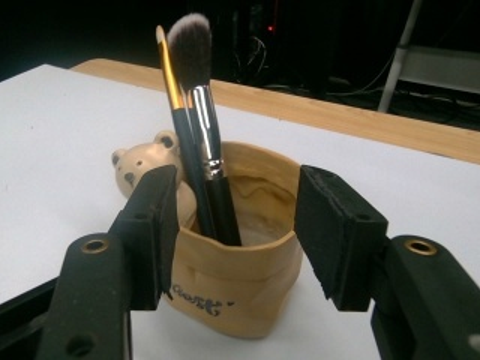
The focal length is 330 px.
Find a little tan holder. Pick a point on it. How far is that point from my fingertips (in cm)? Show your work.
Where the fingertips would meet: at (235, 198), depth ≈ 11.2 cm
Little tan holder: at (233, 281), depth ≈ 13.1 cm
Ahead = object depth − fingertip depth = 13.1 − 11.2 = 1.9 cm
Right of the fingertips ≈ 0.1 cm
Down from the fingertips ≈ 3.4 cm
Straight-line distance = √(ahead² + right² + down²) = √(1.9² + 0.1² + 3.4²) = 3.9 cm
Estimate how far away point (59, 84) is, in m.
0.45
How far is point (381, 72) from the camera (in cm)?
169.7
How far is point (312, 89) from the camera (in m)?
1.64
